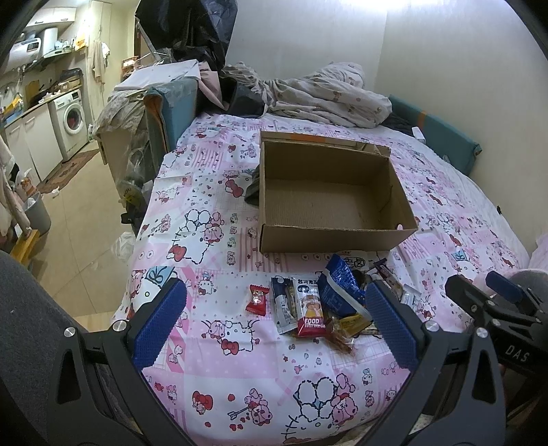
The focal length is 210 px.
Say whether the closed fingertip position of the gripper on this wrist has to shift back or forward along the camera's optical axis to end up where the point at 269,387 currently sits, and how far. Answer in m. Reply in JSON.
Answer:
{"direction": "forward", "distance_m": 0.067}

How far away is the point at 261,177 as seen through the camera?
0.333 metres

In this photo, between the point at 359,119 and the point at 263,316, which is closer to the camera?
the point at 263,316

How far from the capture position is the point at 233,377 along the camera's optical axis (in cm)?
20.2

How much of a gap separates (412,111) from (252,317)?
63.45 inches

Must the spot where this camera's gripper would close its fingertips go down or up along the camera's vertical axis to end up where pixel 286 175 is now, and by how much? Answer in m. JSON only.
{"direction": "up", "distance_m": 0.132}

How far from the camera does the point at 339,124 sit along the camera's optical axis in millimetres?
1052

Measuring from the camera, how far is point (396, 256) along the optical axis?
15.40 inches

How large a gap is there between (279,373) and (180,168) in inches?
20.89

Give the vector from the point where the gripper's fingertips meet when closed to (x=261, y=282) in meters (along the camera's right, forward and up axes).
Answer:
(-0.021, 0.190, -0.063)

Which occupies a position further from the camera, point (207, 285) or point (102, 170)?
point (102, 170)

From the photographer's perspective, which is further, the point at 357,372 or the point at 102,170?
the point at 102,170

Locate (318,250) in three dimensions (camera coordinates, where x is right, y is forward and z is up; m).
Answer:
(0.077, 0.372, -0.055)

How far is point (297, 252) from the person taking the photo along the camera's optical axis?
375mm

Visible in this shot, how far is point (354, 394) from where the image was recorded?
7.56 inches

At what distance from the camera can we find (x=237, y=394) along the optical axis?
7.30 inches

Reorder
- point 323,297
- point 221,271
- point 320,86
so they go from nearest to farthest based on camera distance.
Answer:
1. point 323,297
2. point 221,271
3. point 320,86

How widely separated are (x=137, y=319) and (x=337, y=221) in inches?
15.98

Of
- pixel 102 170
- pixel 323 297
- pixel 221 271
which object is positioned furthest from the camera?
pixel 102 170

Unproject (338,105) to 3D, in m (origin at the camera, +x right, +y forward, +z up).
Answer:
(0.355, 1.025, 0.641)

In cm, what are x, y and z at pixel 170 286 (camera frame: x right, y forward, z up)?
(-5.4, 9.6, -3.4)

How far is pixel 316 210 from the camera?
43.4cm

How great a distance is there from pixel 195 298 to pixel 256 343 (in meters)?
0.112

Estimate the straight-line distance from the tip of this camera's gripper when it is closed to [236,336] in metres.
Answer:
0.175

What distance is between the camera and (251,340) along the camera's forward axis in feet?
0.805

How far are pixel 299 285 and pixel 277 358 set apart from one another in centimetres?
10.9

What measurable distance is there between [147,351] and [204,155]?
1.982 feet
